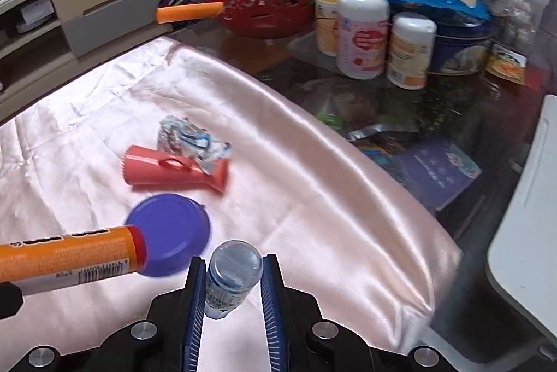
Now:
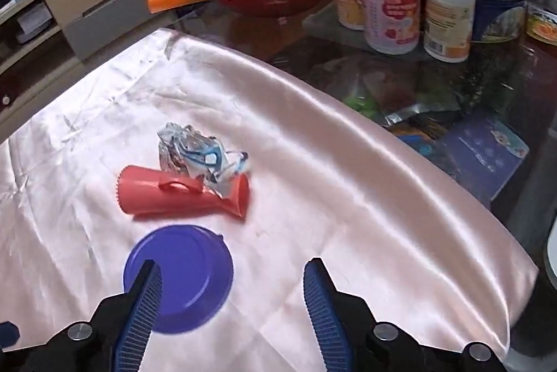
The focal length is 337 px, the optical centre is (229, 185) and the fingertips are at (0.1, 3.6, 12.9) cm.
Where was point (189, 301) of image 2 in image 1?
[171, 251]
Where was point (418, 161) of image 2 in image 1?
[369, 165]
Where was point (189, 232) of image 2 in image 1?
[178, 200]
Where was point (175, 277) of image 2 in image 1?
[163, 233]
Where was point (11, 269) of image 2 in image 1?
[15, 227]
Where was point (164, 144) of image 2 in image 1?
[164, 131]
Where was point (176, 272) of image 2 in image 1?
[164, 229]
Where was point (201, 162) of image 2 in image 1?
[194, 144]
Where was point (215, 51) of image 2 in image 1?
[210, 62]
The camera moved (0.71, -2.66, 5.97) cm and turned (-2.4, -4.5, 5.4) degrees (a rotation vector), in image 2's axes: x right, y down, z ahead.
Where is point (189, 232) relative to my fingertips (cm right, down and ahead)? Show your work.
In image 1: (178, 200)
Lens distortion: small
With the camera's turn undone = (178, 200) rotated by (2.4, 4.5, -5.4) degrees = (206, 189)
Disparity in y = 189 - 232 = -43 px
Pixels from centre = 189 - 185 = 4 px
Depth = (focal length × move down - pixels from centre × move ahead) / disparity = (337 × (-2.66) - 4 × 5.97) / (-43) = (-896.42 - 23.88) / (-43) = -920.3 / (-43) = 21.4 cm
Right of the camera = (x - centre x) × depth / focal length = (189 - 229) × 21.4 / 337 = -2.5 cm
Down from the camera = (y - centre y) × depth / focal length = (232 - 185) × 21.4 / 337 = 3.0 cm
From the fingertips = (right, down, depth) - fingertips = (-2.5, 3.0, 21.4) - (0.1, 3.6, 12.9) = (-2.6, -0.6, 8.5) cm
Would closing now pinch that exact spot? no
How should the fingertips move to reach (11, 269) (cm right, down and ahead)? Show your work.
In image 1: (15, 227)
Lens distortion: too large to triangulate
Depth ≈ 25.6 cm
Right of the camera ≈ -20.1 cm
Down from the camera ≈ 7.7 cm
From the fingertips = (right, down, depth) - fingertips = (-20.1, 7.7, 25.6) - (0.1, 3.6, 12.9) = (-20.2, 4.1, 12.7) cm
Would closing now pinch that exact spot? no
